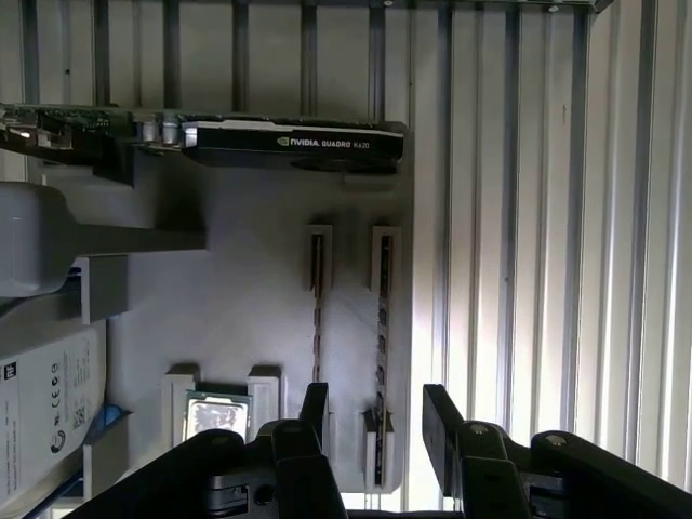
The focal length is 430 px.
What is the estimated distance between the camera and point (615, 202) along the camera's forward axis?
25.2 cm

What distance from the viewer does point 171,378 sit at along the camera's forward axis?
0.770 feet

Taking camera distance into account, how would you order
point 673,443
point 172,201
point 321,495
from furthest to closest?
point 673,443, point 172,201, point 321,495

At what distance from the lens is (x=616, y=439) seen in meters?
0.262

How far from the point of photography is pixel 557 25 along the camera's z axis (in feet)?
0.800

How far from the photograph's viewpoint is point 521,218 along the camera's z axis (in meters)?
0.250

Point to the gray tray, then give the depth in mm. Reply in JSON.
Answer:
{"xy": [239, 315], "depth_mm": 244}

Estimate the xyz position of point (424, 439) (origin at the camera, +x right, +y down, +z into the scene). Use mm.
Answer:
(27, 62, 151)

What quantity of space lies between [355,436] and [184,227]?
156 mm

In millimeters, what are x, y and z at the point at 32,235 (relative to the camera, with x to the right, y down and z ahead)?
(-78, -7, 105)

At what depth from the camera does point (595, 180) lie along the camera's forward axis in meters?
0.250

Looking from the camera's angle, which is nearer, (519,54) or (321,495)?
(321,495)

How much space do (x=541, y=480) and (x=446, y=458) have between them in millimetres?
25

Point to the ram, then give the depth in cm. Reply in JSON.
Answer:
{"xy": [380, 323], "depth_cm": 24.6}

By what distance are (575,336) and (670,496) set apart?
0.188 m

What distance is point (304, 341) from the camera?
24.7 centimetres

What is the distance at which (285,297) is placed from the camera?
9.62 inches

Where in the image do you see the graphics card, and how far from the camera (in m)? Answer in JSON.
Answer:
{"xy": [292, 144], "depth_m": 0.168}

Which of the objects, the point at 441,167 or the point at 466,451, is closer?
the point at 466,451

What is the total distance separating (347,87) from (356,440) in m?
0.205
